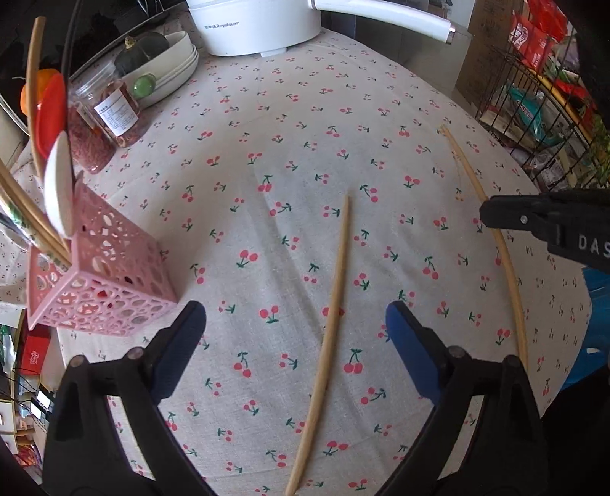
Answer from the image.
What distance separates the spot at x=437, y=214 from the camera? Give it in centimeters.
16.6

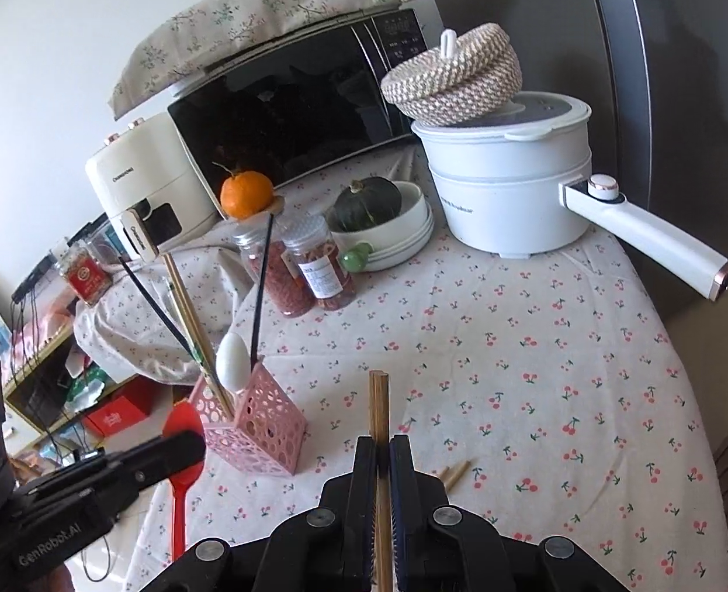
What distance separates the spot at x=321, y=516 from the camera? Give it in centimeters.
7.1

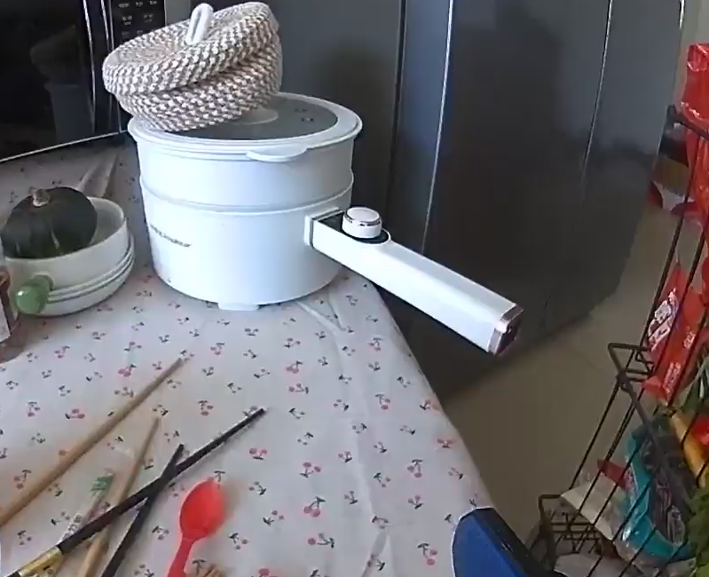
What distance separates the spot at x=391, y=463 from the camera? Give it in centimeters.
40.2

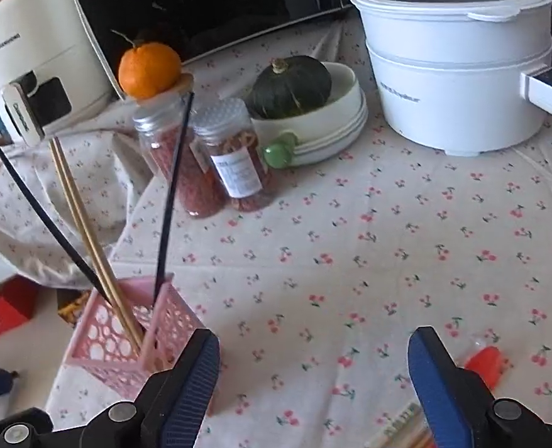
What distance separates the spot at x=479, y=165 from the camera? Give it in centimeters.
37.9

